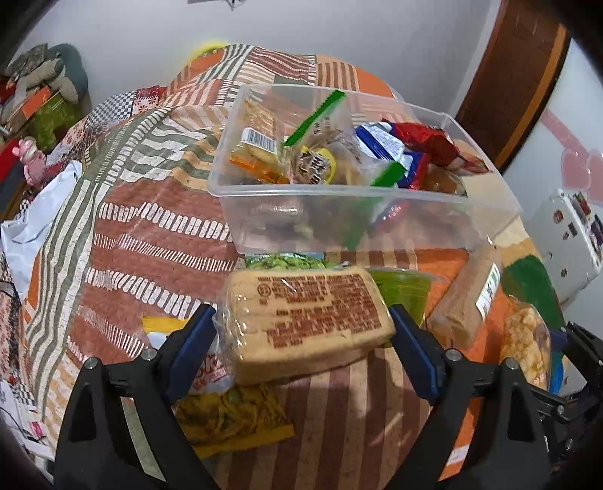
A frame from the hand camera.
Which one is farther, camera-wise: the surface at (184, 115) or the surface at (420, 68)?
The surface at (420, 68).
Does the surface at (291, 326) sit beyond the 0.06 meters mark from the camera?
Yep.
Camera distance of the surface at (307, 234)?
0.154 meters.
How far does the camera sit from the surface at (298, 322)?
0.082 meters.
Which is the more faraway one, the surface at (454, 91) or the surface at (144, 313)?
The surface at (454, 91).
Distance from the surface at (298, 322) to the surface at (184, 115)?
0.308 meters.
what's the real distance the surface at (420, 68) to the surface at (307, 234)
2.024 meters.
